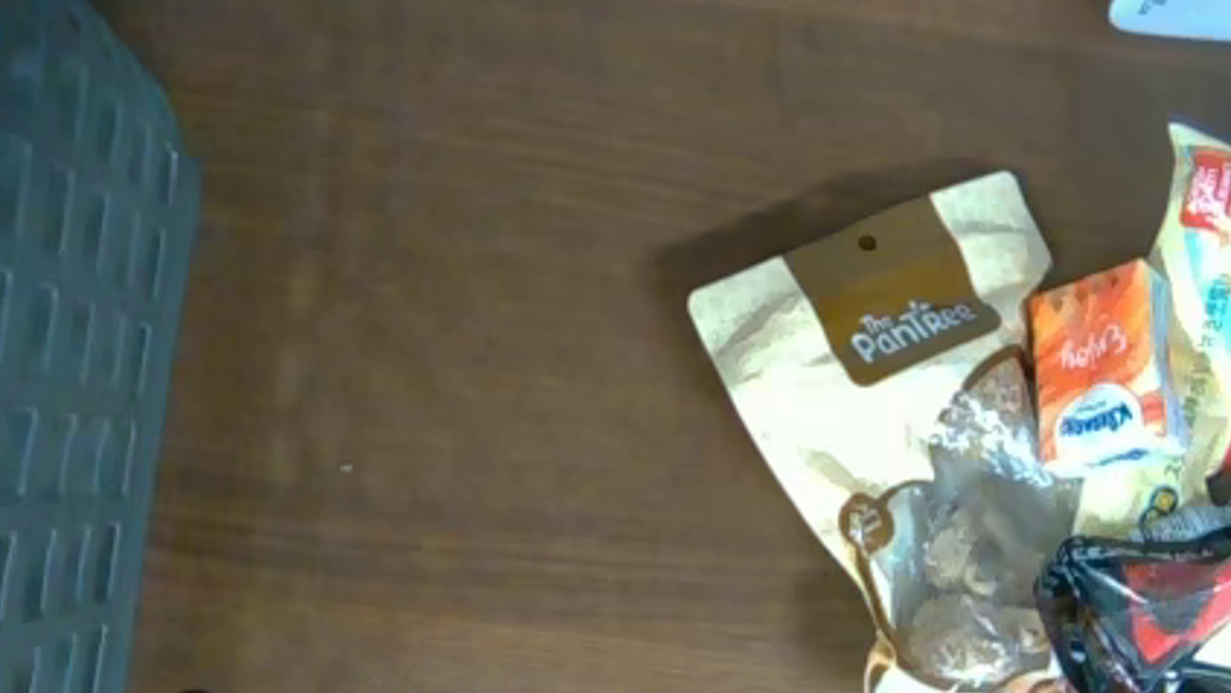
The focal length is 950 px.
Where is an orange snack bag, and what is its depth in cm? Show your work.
Location: (1098, 318)
Endpoints: (1089, 277), (1114, 462)
Apparent size = √((1114 - 1089)² + (462 - 277)²) = 187 px
Actual size ≈ 7.4 cm
Depth = focal length · actual size / apparent size = 950 · 7.4 / 187 = 37.6 cm
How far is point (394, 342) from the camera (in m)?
0.398
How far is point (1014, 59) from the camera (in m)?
0.422
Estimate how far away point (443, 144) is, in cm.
40.8
